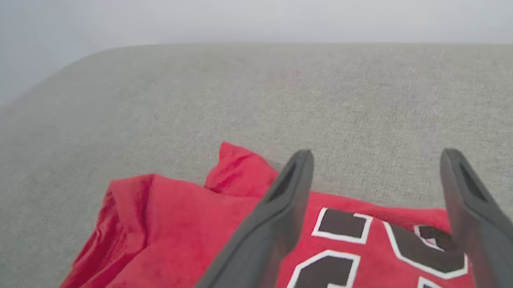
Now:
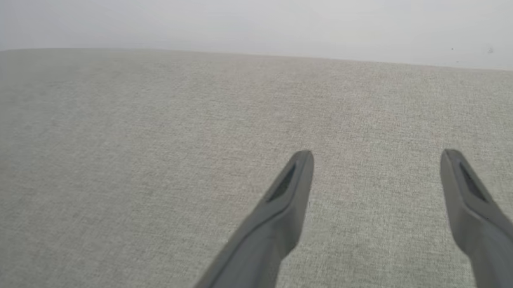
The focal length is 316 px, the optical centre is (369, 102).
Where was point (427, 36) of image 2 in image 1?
[495, 9]
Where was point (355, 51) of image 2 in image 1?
[417, 29]
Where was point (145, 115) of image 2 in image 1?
[229, 107]
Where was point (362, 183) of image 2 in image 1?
[429, 175]
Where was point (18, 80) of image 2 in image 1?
[124, 77]
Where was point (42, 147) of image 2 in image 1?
[150, 138]
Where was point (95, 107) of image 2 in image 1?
[188, 101]
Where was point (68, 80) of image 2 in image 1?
[164, 76]
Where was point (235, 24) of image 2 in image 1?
[300, 11]
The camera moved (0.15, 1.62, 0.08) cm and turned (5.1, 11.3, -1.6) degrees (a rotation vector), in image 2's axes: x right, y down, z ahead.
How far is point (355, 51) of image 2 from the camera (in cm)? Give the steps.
Match in image 1: (417, 29)
Lens distortion: small
With the camera's turn undone = (417, 29) rotated by (-5.1, -11.3, 1.6) degrees = (356, 59)
Disparity in y = 59 - 51 = 8 px, too small to triangulate
Depth ≈ 58.0 cm
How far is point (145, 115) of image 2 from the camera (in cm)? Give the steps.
Match in image 1: (229, 107)
Lens distortion: small
With the camera's turn undone = (229, 107) rotated by (-5.1, -11.3, 1.6) degrees = (145, 132)
Disparity in y = 132 - 115 = 17 px
Pixels from centre = 132 - 102 = 30 px
Depth = (focal length · move down - pixels from centre · move ahead) / disparity = (316 · 1.62 - 30 · 0.08) / 17 = (511.92 - 2.4) / 17 = 509.52 / 17 = 30.0 cm
